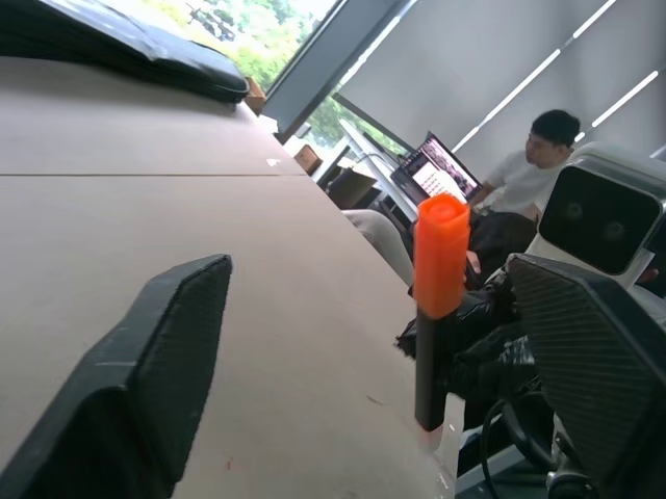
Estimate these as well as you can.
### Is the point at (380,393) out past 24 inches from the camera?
No

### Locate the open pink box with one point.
Not in frame

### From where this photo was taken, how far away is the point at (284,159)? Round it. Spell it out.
Twenty-five inches

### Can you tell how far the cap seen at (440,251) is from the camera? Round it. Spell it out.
Four inches

